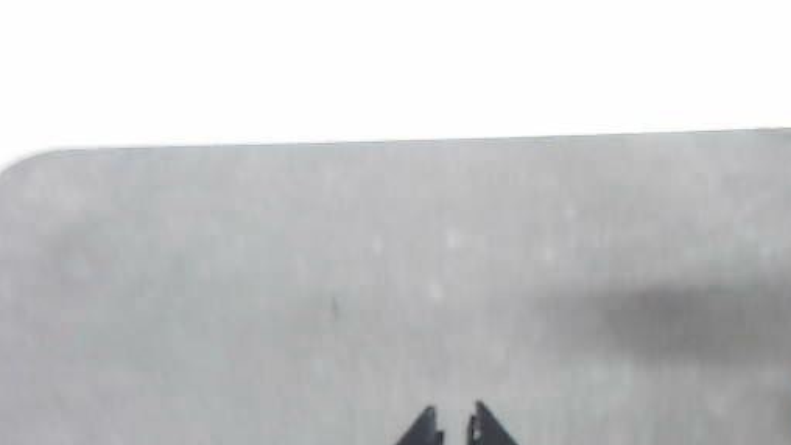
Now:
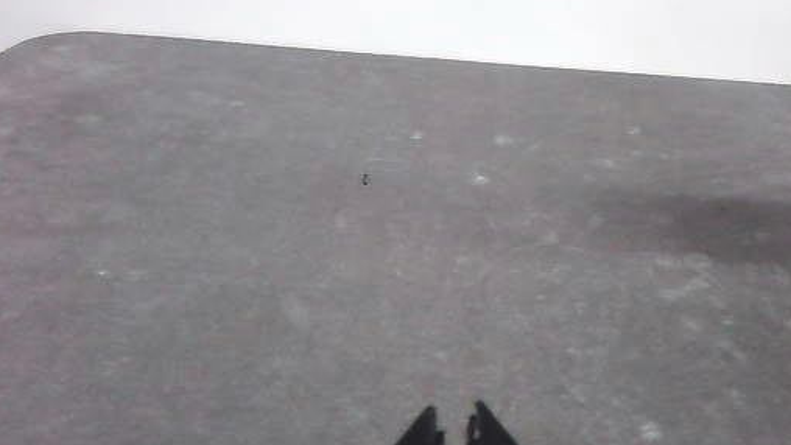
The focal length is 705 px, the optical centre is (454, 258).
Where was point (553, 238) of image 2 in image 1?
[501, 356]
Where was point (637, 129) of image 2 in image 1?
[572, 210]
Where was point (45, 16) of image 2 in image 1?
[16, 139]
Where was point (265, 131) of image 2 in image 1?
[240, 259]
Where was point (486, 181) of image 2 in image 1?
[441, 291]
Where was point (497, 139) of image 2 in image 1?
[449, 238]
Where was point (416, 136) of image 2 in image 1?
[376, 245]
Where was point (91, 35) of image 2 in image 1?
[62, 152]
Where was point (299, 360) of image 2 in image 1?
out of view
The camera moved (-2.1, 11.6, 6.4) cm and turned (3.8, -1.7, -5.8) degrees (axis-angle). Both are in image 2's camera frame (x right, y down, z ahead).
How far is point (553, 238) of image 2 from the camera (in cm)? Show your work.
Same point in image 1: (501, 356)
Lens distortion: small
Corrected for the turn = (501, 356) rotated by (-3.8, 1.7, 5.8) degrees = (510, 410)
Parallax in y = 410 - 238 = 172 px
Pixels from centre = 410 - 258 = 152 px
Depth = (focal length * move down - pixels from centre * move ahead) / parallax = (705 * 11.6 - 152 * 6.4) / 172 = (8178 - 972.8) / 172 = 7205.2 / 172 = 41.9 cm
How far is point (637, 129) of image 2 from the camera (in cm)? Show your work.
Same point in image 1: (572, 210)
Lens distortion: small
Corrected for the turn = (572, 210) rotated by (-3.8, 1.7, 5.8) degrees = (595, 270)
Parallax in y = 270 - 129 = 141 px
Pixels from centre = 270 - 258 = 12 px
Depth = (focal length * move down - pixels from centre * move ahead) / parallax = (705 * 11.6 - 12 * 6.4) / 141 = (8178 - 76.8) / 141 = 8101.2 / 141 = 57.5 cm
